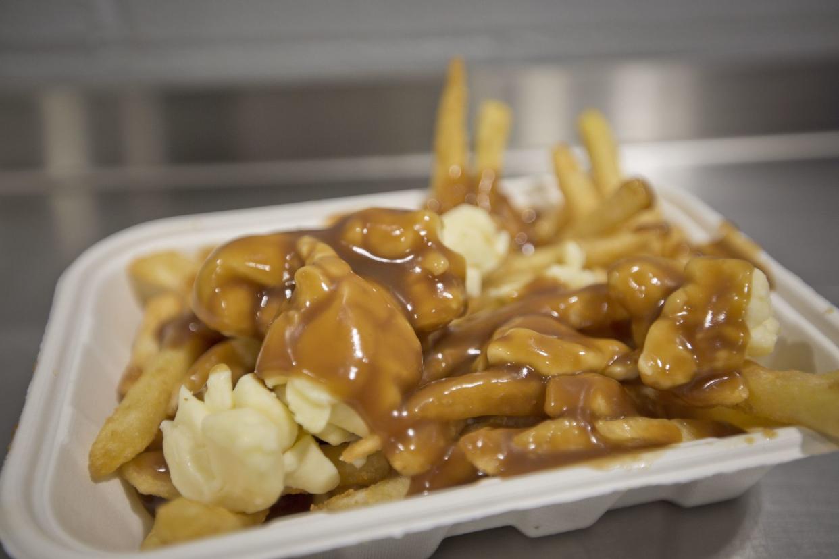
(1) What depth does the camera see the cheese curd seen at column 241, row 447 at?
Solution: It's about 22.6 centimeters away.
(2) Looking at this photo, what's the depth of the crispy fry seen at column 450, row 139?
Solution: Estimated at 33.0 centimeters.
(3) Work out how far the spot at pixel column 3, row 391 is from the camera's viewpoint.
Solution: It's roughly 33.5 centimeters from the lens.
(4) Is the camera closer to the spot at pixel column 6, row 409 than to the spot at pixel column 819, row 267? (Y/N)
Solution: Y
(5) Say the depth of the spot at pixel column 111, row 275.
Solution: Approximately 30.9 centimeters.
